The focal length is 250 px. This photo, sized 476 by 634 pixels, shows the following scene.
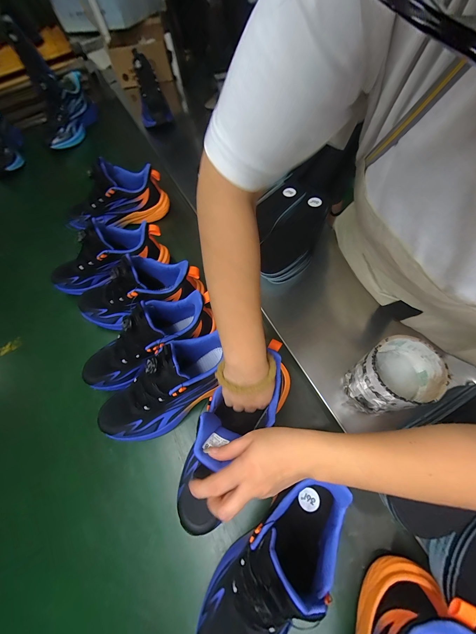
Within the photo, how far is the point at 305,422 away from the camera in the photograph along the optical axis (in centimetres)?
40.1

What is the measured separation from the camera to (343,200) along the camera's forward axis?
20.65 inches

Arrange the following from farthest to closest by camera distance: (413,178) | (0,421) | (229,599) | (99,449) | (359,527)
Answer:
(0,421) → (99,449) → (359,527) → (229,599) → (413,178)

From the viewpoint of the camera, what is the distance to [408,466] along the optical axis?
0.217m

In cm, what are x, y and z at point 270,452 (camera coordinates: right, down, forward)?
(3.3, 13.8, 25.2)

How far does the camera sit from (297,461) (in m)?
0.247

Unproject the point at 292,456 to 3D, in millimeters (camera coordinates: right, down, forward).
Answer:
(55, 141, 248)

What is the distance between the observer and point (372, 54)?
0.487 feet

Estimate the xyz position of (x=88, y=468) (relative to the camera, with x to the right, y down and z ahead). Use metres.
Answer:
(-0.250, 0.254, 0.414)

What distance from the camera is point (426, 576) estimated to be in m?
0.281

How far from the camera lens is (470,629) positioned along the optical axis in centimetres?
21.3

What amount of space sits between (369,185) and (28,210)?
1157mm

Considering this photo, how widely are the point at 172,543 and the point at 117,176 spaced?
2.440 ft

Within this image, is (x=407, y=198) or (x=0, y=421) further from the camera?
(x=0, y=421)

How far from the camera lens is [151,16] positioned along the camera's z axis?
3.284ft

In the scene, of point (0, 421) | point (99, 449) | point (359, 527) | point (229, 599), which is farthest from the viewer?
point (0, 421)

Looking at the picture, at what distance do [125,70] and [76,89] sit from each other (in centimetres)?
20.8

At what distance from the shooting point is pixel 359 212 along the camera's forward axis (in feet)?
0.864

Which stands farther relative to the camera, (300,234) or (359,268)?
(300,234)

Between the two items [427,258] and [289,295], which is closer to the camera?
[427,258]

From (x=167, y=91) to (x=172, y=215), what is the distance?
60.8cm

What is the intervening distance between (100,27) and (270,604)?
162.6 centimetres

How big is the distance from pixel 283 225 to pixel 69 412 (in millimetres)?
558
